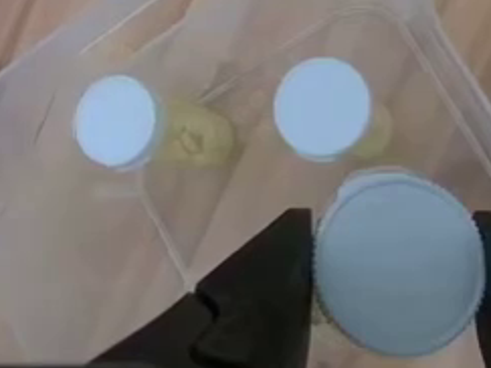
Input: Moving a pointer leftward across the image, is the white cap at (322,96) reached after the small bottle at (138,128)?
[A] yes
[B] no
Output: [B]
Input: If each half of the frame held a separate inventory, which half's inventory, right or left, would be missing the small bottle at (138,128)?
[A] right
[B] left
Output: [A]
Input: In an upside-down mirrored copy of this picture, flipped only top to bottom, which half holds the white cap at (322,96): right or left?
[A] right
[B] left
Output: [A]
